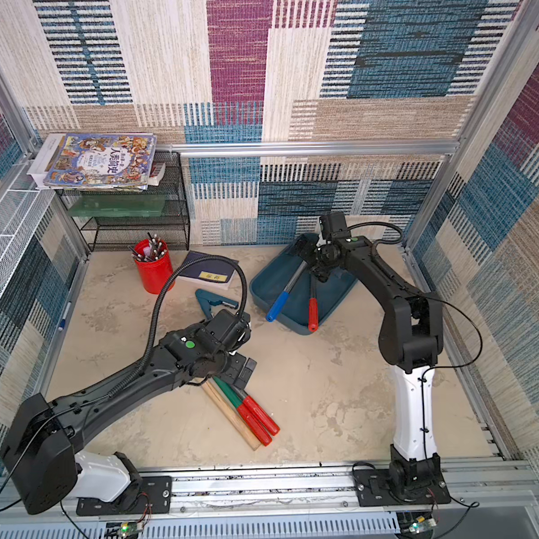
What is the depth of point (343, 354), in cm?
96.9
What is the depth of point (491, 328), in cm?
89.5
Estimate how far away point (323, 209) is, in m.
1.165
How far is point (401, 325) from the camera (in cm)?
59.1
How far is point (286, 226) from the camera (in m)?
1.217
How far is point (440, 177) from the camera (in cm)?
103.4
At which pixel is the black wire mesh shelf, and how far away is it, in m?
(173, 223), 1.182 m
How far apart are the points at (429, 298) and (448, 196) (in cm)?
62.3
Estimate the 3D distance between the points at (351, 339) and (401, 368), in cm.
38.7
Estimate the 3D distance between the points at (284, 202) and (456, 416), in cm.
77.2
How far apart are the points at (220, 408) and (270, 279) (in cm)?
42.5
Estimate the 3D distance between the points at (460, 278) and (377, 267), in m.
0.502
